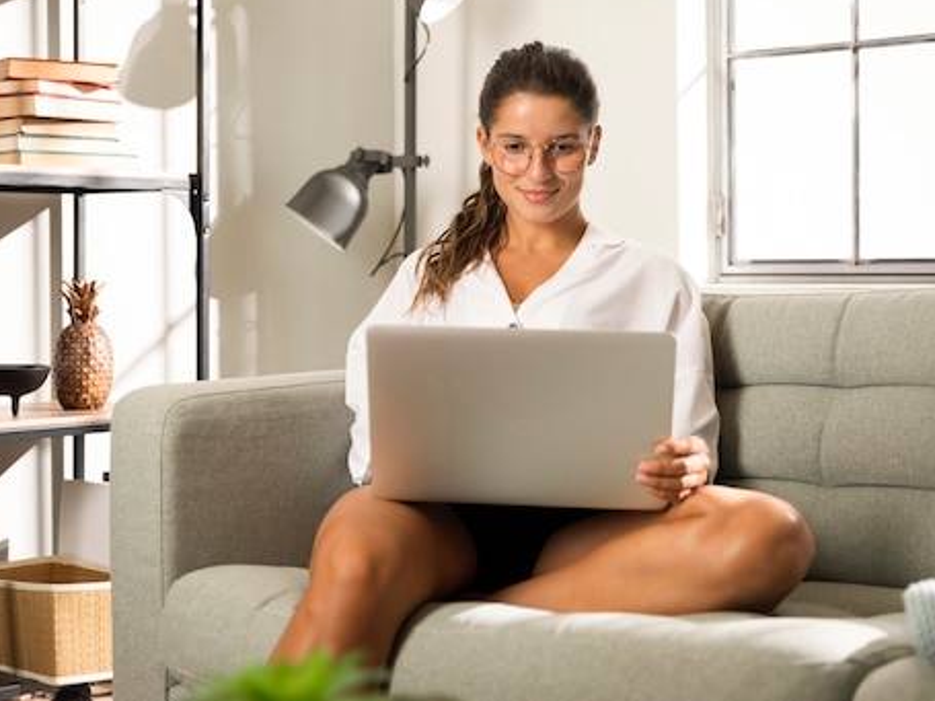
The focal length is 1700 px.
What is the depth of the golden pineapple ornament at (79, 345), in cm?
330.3
